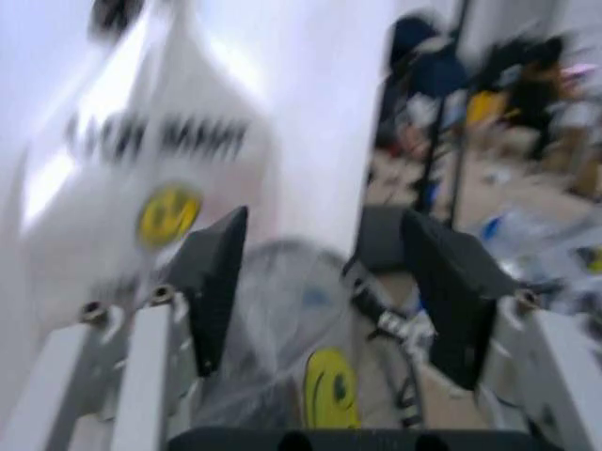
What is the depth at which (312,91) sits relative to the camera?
586mm

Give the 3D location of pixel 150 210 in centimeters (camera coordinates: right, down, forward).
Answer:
(-19.5, -1.8, 39.8)

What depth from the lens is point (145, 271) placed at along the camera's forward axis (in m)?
0.40

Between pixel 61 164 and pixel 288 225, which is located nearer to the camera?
pixel 61 164

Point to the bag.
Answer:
(282, 329)

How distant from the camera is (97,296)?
0.36 m

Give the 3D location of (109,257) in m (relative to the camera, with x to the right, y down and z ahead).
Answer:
(-0.227, 0.026, 0.361)

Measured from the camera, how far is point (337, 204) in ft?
2.44

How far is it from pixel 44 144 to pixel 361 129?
592 millimetres

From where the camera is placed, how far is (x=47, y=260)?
322 millimetres

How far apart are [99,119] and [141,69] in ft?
0.22

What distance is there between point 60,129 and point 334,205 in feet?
1.75

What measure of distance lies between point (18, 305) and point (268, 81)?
40.6 cm

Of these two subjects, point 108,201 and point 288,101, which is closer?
point 108,201

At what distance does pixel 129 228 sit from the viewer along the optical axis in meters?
0.37

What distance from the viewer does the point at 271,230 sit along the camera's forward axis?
23.11 inches

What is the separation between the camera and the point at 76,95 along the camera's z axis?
33.2 centimetres
